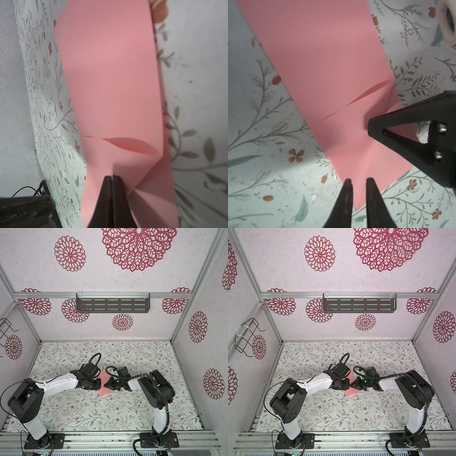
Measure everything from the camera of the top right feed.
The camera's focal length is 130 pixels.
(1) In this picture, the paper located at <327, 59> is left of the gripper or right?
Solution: left
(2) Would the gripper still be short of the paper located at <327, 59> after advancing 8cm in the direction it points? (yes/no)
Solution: No
